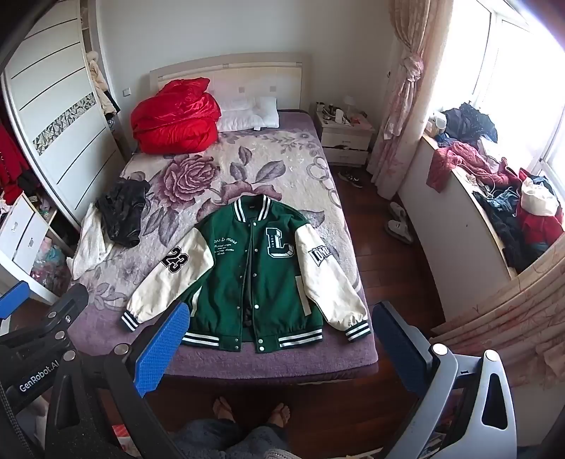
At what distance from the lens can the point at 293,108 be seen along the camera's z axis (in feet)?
5.552

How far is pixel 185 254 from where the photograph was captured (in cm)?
85.3

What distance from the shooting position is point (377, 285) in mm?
1250

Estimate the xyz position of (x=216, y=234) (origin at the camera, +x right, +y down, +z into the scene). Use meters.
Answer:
(-0.268, -0.021, 0.887)

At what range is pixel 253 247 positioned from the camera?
0.872 metres

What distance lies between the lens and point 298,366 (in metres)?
0.634

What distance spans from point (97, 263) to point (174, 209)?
1.659 feet

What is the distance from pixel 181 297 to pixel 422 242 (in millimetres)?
1577

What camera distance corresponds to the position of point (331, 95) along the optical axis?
1667mm

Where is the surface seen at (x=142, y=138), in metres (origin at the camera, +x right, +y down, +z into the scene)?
(-0.935, -0.688, 1.132)

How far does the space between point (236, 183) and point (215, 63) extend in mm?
1226

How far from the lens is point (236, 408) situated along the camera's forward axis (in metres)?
0.850

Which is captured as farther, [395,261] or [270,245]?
[395,261]

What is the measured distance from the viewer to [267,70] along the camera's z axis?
1.394 meters

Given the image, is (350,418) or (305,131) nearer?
(350,418)

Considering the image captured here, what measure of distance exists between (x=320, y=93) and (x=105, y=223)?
6.451 ft

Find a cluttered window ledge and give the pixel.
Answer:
[494, 197]

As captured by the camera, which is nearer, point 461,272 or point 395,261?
point 461,272
